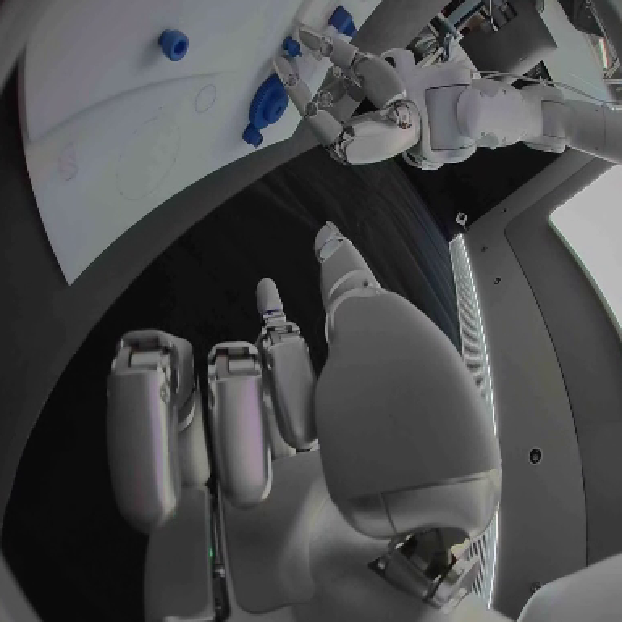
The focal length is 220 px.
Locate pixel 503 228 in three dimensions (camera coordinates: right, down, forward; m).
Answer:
(2.231, -0.811, 1.867)

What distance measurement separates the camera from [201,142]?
182mm

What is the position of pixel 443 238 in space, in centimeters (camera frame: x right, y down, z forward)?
(172.5, -78.7, 247.7)

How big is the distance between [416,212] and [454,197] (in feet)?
2.78

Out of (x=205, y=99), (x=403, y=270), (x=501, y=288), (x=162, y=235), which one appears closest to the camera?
(x=205, y=99)

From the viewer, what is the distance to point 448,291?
6.285 feet

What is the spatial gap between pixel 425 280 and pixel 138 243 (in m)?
1.73

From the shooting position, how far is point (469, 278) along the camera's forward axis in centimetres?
205.0

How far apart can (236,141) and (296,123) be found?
0.17 meters

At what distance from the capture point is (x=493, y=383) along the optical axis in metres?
1.36

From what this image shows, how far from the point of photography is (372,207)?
126.8 cm

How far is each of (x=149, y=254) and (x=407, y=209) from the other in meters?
1.98

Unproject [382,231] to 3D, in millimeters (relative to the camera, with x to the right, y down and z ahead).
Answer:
(430, -392, 1258)

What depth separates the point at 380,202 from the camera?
1.37 meters

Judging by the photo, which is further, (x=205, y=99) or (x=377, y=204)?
(x=377, y=204)

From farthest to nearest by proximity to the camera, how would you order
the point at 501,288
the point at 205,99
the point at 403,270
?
1. the point at 501,288
2. the point at 403,270
3. the point at 205,99

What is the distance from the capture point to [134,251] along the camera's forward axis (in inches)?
7.75

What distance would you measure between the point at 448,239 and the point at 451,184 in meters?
0.68

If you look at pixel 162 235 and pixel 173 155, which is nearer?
pixel 173 155

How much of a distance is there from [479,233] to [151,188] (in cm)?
310.3

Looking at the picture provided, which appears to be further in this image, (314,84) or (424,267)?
(424,267)

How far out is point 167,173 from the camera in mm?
170

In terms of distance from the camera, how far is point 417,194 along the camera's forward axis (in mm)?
2197
